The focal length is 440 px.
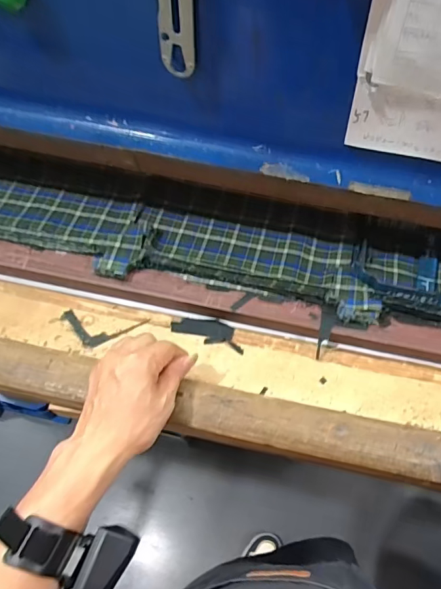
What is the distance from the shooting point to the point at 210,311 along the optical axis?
507 millimetres

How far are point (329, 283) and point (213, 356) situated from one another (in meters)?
0.155

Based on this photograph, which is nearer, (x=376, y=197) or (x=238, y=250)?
(x=376, y=197)

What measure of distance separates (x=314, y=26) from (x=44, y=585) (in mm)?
476

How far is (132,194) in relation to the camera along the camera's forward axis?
1.908 ft

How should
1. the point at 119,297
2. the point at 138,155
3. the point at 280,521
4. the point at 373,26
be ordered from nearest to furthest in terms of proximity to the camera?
the point at 373,26 < the point at 138,155 < the point at 119,297 < the point at 280,521

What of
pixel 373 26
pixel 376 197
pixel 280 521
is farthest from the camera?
pixel 280 521

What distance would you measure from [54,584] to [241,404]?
0.699 feet

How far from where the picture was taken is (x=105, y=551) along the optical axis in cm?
33.7

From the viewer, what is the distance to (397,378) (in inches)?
18.35

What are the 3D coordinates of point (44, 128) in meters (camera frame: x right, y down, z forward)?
(-0.180, -0.169, 0.516)

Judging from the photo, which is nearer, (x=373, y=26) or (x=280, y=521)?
(x=373, y=26)

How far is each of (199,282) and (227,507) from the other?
3.434 ft

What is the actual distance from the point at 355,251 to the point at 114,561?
0.398 meters

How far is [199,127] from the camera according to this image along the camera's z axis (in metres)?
0.471

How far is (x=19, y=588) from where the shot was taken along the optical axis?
1.023 feet

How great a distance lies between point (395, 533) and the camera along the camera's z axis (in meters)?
1.162

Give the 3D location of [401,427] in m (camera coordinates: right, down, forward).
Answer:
(0.179, 0.131, 0.400)

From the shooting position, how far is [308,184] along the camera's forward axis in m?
0.445

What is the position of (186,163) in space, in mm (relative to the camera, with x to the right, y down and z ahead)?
(-32, -130, 479)

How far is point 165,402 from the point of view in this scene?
1.312 ft

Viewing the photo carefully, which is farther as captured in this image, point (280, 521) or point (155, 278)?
point (280, 521)

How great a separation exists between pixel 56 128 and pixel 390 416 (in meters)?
0.466
